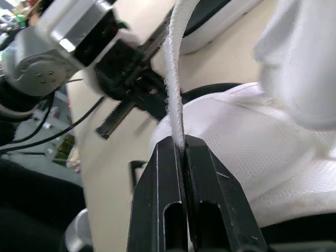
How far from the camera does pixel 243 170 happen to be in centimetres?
10.2

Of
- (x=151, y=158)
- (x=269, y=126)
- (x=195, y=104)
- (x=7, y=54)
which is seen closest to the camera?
(x=151, y=158)

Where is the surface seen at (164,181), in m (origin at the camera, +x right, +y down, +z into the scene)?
(-0.001, 0.016, 0.066)

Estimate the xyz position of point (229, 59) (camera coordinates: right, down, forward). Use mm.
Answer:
(61, -66, 231)

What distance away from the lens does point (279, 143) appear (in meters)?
0.10

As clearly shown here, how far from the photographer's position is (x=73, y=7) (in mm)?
155

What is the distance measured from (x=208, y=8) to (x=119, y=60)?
12.5cm

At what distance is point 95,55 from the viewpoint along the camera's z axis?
0.590ft

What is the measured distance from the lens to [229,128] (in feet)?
0.39

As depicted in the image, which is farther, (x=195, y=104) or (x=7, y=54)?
(x=7, y=54)

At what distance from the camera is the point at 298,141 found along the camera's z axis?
102 millimetres

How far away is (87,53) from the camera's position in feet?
0.56

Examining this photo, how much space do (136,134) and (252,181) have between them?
0.594 feet

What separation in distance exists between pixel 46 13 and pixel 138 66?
7.4 centimetres

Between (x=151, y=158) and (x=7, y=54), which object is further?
(x=7, y=54)

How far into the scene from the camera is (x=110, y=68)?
0.18 meters

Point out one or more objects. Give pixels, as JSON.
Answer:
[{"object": "thin white strap", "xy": [172, 65]}]

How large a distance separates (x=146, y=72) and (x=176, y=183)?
13.9 cm
